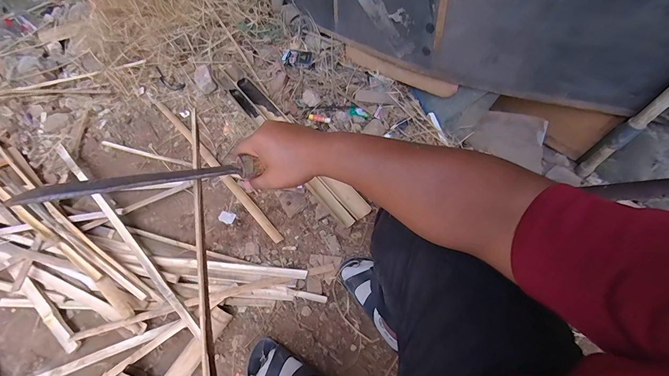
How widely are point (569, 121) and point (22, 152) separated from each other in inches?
66.83

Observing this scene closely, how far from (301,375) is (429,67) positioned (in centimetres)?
86.0

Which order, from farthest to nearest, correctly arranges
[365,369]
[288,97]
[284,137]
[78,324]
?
[288,97] > [78,324] > [365,369] > [284,137]

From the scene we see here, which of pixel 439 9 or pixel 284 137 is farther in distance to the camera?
pixel 439 9

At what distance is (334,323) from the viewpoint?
0.748 metres

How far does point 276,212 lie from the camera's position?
90.1cm

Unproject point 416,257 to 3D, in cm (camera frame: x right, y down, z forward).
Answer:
(10.1, 8.7, 38.3)

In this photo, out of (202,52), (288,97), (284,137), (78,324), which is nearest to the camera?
(284,137)

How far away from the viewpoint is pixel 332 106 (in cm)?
104.9

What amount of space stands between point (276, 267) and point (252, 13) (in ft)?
3.388

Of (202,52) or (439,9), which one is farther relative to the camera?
(202,52)

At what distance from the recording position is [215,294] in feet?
2.490

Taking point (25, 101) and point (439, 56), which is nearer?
point (439, 56)

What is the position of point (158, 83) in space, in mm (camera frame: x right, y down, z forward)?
(-668, -396, 1169)

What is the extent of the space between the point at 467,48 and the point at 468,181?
634 mm

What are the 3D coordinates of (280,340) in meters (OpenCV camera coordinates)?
(-0.130, 0.369, 0.744)

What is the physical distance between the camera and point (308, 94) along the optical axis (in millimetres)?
1043

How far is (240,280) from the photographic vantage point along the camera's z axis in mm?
776

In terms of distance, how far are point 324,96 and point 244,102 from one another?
0.274 m

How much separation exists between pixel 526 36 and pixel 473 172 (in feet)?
1.875

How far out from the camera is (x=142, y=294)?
2.463 ft

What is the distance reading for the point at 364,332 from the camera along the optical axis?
73.4 centimetres

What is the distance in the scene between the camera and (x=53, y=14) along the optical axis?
1.444 metres
